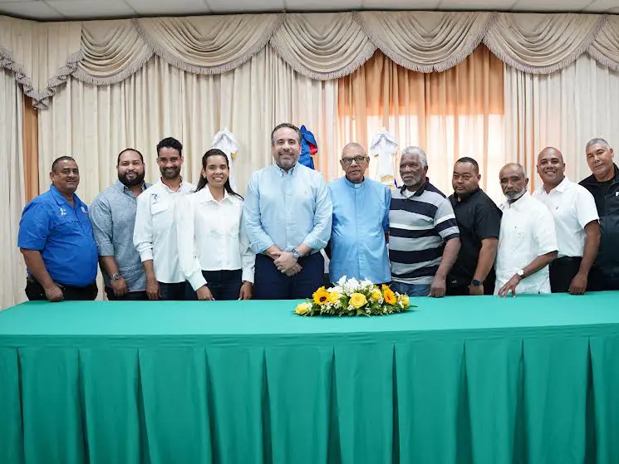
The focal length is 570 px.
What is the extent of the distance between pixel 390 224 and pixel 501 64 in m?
2.96

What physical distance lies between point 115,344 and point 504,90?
4.39 m

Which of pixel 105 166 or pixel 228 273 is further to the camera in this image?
pixel 105 166

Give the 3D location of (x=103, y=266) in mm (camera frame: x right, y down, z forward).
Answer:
(-1273, 216, 3628)

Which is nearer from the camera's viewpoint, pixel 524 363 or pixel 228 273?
pixel 524 363

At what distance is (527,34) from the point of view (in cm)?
519

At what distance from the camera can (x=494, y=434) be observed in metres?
2.31

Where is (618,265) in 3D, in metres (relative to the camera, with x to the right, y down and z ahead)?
(1.86, 0.20, 3.37)

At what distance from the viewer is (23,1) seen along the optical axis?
487cm

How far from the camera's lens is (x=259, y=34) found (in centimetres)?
525

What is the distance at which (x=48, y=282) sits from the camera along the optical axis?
315 centimetres

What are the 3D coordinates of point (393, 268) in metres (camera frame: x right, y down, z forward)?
(0.49, 0.21, 3.30)

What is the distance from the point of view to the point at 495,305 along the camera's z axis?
9.01ft

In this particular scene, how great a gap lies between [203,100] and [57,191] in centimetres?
238

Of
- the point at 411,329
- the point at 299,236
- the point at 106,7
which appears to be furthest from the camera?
the point at 106,7

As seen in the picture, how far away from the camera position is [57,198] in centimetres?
329

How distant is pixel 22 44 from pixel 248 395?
4412 mm

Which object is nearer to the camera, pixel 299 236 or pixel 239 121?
pixel 299 236

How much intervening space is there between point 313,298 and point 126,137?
356 centimetres

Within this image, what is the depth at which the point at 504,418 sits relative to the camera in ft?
7.54

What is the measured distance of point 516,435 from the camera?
238cm

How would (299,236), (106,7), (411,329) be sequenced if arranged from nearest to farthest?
(411,329) → (299,236) → (106,7)

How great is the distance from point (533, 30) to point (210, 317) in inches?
167
